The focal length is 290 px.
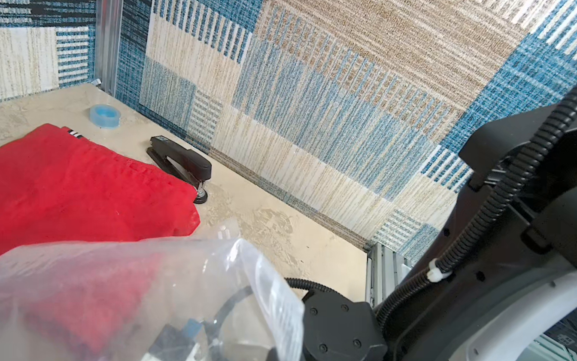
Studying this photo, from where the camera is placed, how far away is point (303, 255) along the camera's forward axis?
0.525 meters

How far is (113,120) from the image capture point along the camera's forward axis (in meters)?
0.583

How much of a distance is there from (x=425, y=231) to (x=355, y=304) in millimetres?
449

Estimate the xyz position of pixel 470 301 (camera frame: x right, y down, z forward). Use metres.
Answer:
(0.124, 0.077, 0.193)

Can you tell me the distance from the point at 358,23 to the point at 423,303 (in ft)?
1.455

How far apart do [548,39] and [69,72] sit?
0.880 metres

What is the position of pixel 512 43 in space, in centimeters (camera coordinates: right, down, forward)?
(34.5, -19.6, 45.6)

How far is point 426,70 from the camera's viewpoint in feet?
1.647

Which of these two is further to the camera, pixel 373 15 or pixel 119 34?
pixel 119 34

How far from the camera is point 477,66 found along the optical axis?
18.90 inches

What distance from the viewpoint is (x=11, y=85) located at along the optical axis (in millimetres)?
530

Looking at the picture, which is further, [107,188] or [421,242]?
[421,242]

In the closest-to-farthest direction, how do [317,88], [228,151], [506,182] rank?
[506,182] → [317,88] → [228,151]

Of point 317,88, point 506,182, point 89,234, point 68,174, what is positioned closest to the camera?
point 506,182

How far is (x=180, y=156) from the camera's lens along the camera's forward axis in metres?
0.519

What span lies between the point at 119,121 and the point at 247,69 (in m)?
0.288

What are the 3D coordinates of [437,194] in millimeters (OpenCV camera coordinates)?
(299, 26, 580)

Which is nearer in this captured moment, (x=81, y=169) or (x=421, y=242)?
(x=81, y=169)

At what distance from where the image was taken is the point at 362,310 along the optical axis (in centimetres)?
23.9

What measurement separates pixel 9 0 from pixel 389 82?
64.3 centimetres

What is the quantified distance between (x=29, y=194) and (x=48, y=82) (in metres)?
0.355

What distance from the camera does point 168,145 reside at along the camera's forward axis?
538mm

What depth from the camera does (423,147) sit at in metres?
0.550
